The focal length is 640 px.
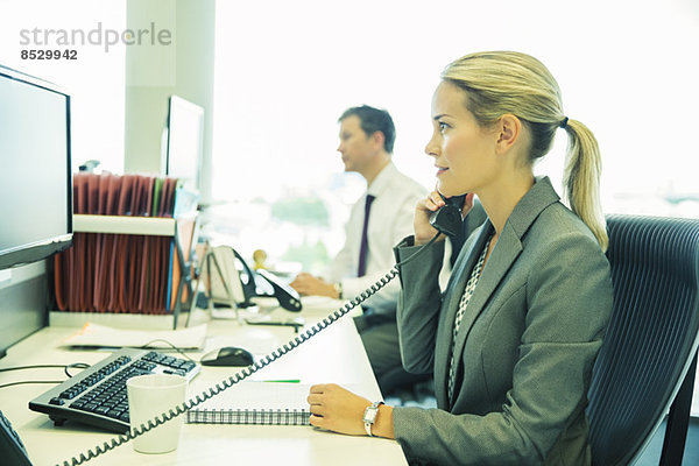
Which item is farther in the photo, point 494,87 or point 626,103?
point 626,103

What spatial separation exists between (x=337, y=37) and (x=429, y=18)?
0.53m

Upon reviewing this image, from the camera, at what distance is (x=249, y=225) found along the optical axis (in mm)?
3719

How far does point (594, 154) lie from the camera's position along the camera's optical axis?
4.05 feet

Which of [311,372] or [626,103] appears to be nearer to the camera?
[311,372]

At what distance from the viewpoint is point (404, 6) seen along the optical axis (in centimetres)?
361

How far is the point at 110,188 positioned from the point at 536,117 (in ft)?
3.53

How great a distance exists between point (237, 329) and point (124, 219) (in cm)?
44

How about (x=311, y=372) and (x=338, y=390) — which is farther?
(x=311, y=372)

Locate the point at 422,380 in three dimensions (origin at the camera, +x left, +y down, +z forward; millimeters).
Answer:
(-288, 582, 2520)

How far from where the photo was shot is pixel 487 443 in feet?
3.39

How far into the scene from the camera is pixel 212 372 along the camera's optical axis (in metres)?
1.33

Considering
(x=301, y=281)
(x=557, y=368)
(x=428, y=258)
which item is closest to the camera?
(x=557, y=368)

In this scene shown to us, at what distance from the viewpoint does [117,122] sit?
301cm

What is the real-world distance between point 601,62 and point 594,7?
0.99 feet

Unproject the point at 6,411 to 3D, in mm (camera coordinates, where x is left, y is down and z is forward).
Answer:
(562, 293, 1045)

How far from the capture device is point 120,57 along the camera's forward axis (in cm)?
305

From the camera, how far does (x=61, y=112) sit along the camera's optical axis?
140 cm

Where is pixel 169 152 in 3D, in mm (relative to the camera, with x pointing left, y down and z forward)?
(599, -269, 2121)

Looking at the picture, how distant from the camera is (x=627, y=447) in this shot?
103cm

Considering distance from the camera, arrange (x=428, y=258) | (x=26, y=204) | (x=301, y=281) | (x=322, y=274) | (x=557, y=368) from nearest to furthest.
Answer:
(x=557, y=368) → (x=26, y=204) → (x=428, y=258) → (x=301, y=281) → (x=322, y=274)

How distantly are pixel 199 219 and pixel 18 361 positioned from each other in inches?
33.9

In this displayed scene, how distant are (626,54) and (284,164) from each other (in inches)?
78.7
